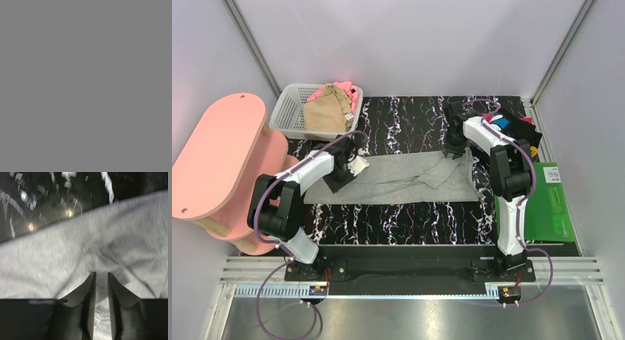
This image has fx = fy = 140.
What's the straight-line gap from fingertip to the grey cloth at (x=59, y=259)?
7.0 cm
